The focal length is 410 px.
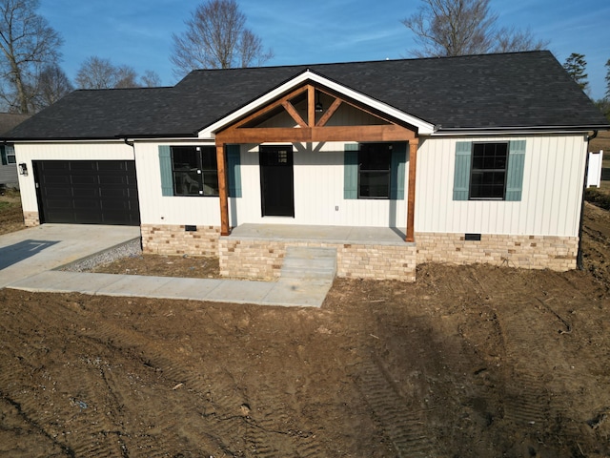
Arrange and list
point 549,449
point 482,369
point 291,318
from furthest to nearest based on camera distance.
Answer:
point 291,318
point 482,369
point 549,449

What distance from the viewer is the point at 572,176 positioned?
869 centimetres

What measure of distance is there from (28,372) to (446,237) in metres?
8.13

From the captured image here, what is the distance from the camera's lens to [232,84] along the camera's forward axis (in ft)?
41.3

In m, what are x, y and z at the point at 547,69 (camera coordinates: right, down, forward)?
(6.30, -4.15, 10.73)

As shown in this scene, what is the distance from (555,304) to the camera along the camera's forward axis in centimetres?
719

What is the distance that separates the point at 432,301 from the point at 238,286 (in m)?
3.64

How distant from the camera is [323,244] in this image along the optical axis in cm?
873

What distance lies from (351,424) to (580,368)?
3.09 meters

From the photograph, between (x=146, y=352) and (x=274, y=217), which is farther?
(x=274, y=217)

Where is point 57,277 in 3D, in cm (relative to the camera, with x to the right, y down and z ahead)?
(-516, 100, 862)

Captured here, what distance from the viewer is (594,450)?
145 inches

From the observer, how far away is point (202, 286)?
8.09 m

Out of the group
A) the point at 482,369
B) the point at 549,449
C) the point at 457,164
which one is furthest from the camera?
the point at 457,164

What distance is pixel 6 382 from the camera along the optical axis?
15.9 ft

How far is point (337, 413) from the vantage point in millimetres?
4258

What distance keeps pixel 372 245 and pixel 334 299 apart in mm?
1599

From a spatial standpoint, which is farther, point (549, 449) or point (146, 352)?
point (146, 352)

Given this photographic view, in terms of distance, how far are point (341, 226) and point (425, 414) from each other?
620 centimetres

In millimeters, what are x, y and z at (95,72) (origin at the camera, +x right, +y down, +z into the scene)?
(-24370, -18152, 48125)

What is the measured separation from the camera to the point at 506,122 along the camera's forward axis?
28.3 ft

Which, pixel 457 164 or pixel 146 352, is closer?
pixel 146 352

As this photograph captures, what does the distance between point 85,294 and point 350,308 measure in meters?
4.93
